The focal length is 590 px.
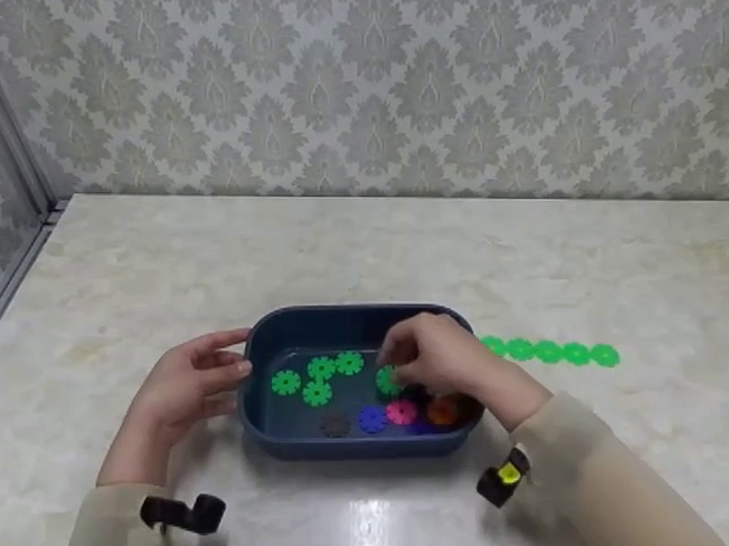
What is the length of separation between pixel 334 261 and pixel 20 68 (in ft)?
1.576

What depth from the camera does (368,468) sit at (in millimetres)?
598

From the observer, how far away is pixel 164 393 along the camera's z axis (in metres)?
0.532

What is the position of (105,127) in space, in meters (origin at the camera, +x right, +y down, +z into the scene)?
(-0.365, -0.205, 0.827)

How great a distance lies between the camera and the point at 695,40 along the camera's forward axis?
27.81 inches

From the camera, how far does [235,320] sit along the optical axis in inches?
29.07

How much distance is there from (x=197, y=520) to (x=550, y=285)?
0.498 meters

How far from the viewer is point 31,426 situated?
633 millimetres

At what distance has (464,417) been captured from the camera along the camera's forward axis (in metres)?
0.636

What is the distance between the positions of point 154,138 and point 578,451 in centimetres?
68.0

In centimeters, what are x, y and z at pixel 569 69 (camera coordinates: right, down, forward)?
(26.1, -26.0, 73.8)

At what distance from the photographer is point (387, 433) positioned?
2.038 ft

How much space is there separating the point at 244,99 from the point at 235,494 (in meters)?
0.492

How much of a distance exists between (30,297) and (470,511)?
0.594m

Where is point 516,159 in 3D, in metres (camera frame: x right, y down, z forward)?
(0.220, -0.165, 0.843)

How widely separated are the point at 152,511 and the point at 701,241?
2.510ft

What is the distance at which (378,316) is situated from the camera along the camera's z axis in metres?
0.707

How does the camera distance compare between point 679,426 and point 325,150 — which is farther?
point 325,150

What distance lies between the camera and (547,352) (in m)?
0.696
